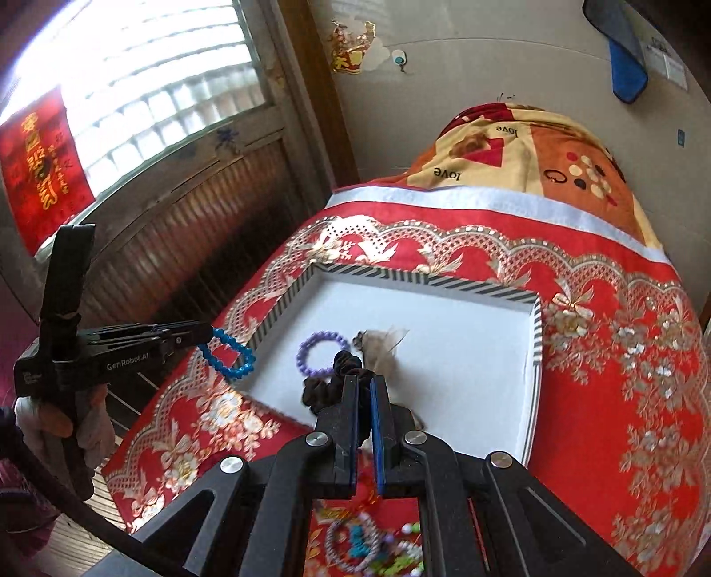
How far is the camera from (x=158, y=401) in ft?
1.13

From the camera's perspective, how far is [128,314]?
385 millimetres

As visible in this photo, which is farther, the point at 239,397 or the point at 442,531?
the point at 239,397

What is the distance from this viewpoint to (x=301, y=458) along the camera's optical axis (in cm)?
6.8

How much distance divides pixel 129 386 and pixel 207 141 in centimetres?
52.7

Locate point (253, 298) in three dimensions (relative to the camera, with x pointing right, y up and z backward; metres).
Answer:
(-0.182, 0.028, -0.456)

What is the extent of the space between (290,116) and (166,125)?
1.178ft

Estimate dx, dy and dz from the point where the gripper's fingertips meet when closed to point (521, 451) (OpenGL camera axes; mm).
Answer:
(146, -86, -63)

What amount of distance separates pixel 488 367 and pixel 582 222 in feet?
1.01

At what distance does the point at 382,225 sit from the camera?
467 mm

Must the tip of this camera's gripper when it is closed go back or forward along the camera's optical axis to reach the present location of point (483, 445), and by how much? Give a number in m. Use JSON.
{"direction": "forward", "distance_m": 0.091}

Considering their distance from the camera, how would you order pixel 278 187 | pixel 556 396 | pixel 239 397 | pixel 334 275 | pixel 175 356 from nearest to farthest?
pixel 556 396 < pixel 239 397 < pixel 334 275 < pixel 175 356 < pixel 278 187

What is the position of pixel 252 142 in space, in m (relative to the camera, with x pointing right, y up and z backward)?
(-0.250, 0.410, -0.522)

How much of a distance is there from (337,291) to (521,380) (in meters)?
0.28

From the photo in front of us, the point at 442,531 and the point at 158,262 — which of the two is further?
the point at 158,262

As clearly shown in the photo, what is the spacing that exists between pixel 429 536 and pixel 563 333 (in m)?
0.33

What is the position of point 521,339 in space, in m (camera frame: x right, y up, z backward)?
(0.195, -0.029, -0.285)

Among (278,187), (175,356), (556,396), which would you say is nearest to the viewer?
(556,396)

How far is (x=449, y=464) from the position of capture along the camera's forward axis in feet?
0.21

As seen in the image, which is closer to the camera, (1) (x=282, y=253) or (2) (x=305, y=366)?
(2) (x=305, y=366)

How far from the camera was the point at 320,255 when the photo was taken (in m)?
0.50

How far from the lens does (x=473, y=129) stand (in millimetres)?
489

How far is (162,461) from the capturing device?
0.881 feet

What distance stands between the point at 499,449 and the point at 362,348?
6.57 inches

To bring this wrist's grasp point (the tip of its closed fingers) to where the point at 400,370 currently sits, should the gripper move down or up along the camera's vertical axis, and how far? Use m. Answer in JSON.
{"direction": "down", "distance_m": 0.025}

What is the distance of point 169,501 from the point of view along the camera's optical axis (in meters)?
0.23

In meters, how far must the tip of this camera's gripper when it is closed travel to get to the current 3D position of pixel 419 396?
0.16
